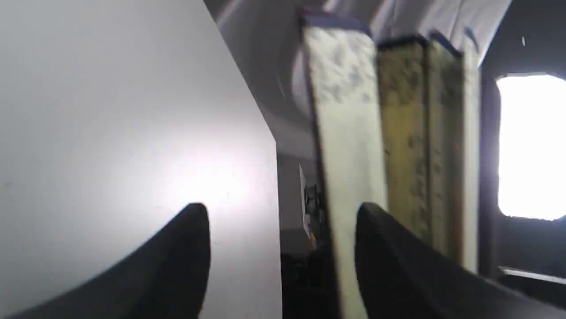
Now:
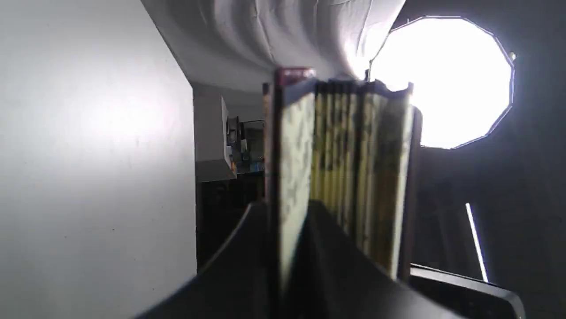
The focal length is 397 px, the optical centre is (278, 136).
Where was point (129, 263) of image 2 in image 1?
[227, 280]
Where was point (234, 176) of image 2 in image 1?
[313, 248]
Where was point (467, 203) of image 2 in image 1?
out of view
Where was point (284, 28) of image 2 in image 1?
hidden
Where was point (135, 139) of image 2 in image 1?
[232, 173]
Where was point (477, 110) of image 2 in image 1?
out of view
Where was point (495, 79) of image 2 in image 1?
out of view
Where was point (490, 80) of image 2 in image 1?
out of view
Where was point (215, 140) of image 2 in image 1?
[294, 208]
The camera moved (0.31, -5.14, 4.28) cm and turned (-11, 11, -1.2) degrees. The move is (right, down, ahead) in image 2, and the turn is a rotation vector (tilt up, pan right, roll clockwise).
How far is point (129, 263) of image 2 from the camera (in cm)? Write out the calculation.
Same point in image 1: (227, 280)
Lens distortion: small
Corrected for the turn = (227, 280) rotated by (11, -11, 1.2) degrees = (149, 201)
Disparity in y = 201 − 263 = -62 px
Pixels from centre = 201 − 136 = 65 px
Depth = (focal length × move down − pixels from centre × move ahead) ÷ disparity = (397 × (-5.14) − 65 × 4.28) ÷ (-62) = (-2040.58 − 278.2) ÷ (-62) = -2318.78 ÷ (-62) = 37.4 cm
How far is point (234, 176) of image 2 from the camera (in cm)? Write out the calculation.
Same point in image 1: (313, 248)
Lens distortion: small
Corrected for the turn = (313, 248) rotated by (11, -11, 1.2) degrees = (235, 169)
Disparity in y = 169 − 176 = -7 px, too small to triangulate
Estimated depth ≈ 254.5 cm
